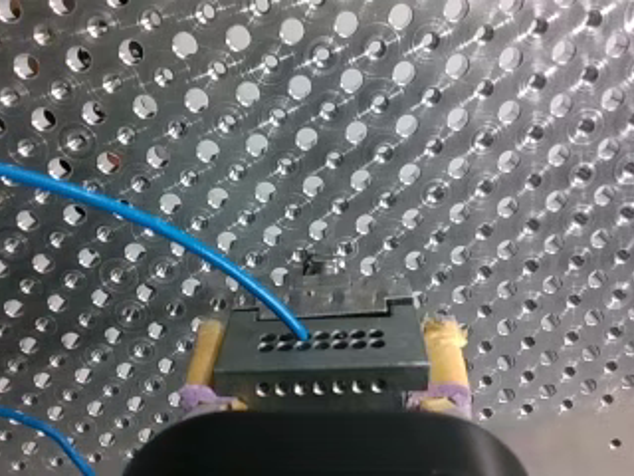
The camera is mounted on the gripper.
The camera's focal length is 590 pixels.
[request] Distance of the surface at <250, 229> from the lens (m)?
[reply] 0.255 meters
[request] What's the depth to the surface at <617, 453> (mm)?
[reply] 311 millimeters
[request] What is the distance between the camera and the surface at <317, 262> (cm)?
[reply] 26.0 centimeters
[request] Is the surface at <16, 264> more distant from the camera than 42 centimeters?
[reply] no
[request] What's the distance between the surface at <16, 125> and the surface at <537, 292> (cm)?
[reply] 23.2 centimeters
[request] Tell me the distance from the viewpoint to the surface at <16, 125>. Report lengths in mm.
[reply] 236 millimeters
